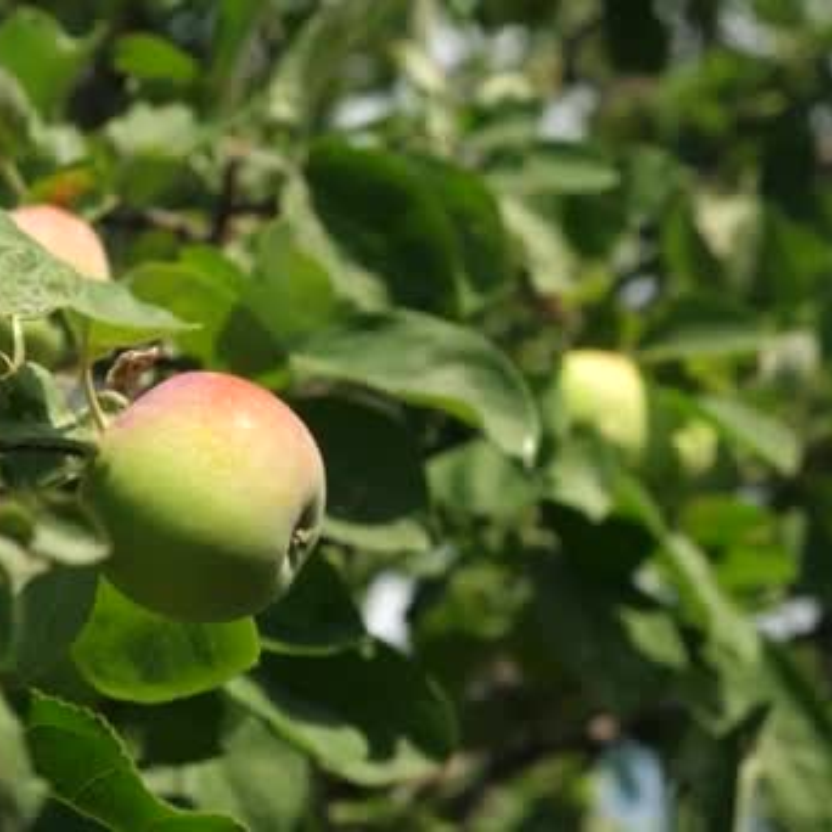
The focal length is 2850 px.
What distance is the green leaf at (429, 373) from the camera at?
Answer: 836 millimetres
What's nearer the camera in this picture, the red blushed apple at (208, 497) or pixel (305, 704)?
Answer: The red blushed apple at (208, 497)
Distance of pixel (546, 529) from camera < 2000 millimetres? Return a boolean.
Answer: True
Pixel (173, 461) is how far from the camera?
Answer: 668 millimetres
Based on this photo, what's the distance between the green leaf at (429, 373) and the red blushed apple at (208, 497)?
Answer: 186 millimetres
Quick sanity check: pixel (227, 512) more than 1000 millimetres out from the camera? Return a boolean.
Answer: False
